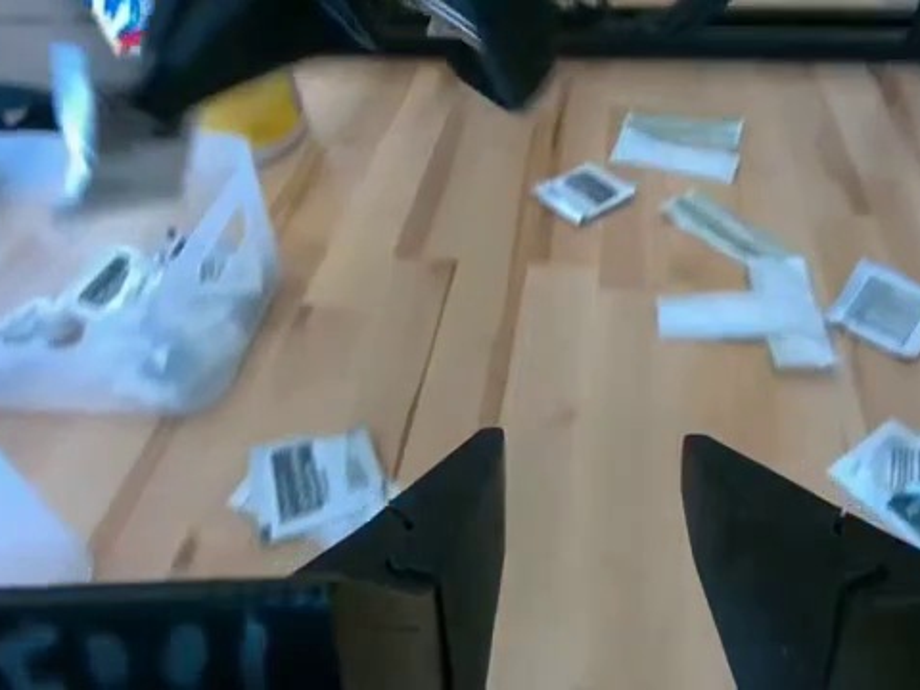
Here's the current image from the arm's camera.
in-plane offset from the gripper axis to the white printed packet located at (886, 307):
Right 0.18 metres, down 0.04 metres.
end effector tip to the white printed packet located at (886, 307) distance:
0.30 metres.
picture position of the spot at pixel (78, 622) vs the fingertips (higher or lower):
Lower.
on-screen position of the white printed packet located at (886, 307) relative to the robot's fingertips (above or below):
Above.
